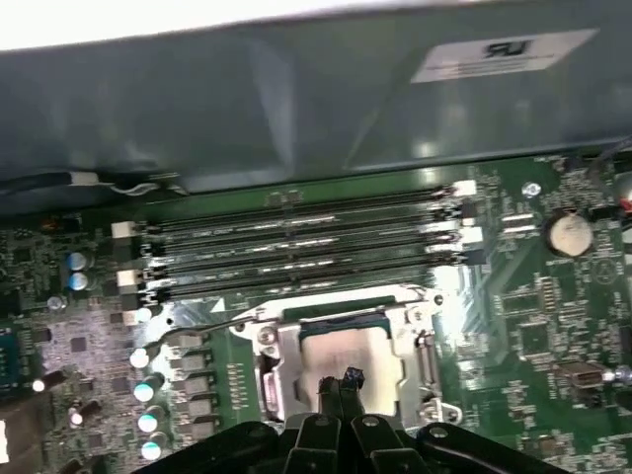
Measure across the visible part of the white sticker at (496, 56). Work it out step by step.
Physical span ~ 3.0 cm
Edge pixels: (422, 64), (576, 48)
Span in the image = sqrt((576 - 422)**2 + (64 - 48)**2) = 155 px
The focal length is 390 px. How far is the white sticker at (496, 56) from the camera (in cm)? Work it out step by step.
Distance from the camera = focal length * physical span / span in the image = 390 * 3.0 / 155 = 7.5 cm
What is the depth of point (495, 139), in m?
0.154
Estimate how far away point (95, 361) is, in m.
0.181
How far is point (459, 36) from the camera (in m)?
0.066
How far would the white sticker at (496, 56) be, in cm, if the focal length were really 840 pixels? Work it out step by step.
Distance from the camera = focal length * physical span / span in the image = 840 * 3.0 / 155 = 16.3 cm
